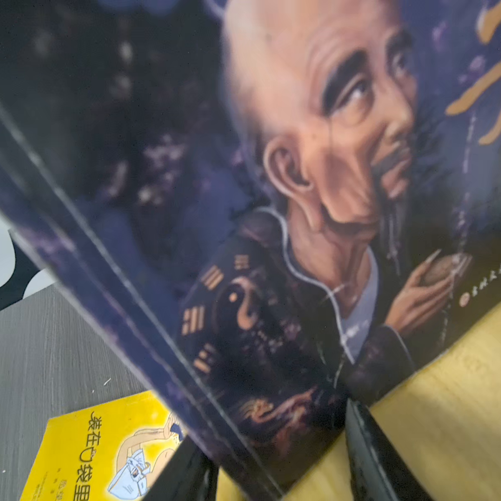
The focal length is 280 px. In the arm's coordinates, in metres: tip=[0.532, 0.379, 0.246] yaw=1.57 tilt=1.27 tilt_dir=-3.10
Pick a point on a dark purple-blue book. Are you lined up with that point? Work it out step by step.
Dark purple-blue book: pixel (294, 195)
Where the gripper would land if lowered vertically: (283, 413)
Offset right in the picture ≈ 0.012 m
Offset up in the picture ≈ 0.017 m
Picture right, in the arm's axes = (cos(yaw), sin(yaw)) = (cos(1.57), sin(1.57)) = (0.001, 1.000)
Picture up, in the arm's axes = (-sin(yaw), cos(yaw)) = (-1.000, 0.001)
Move = offset right × picture right + offset up × picture up = 0.012 × (0.001, 1.000) + 0.017 × (-1.000, 0.001) = (-0.017, 0.012) m
Target = tip + move = (0.532, 0.379) + (-0.017, 0.012) = (0.515, 0.391) m
Length of the move = √((-0.017)² + 0.012²) = 0.021 m
Lined up (within 0.02 m)? 0.021 ≥ 0.02, so no
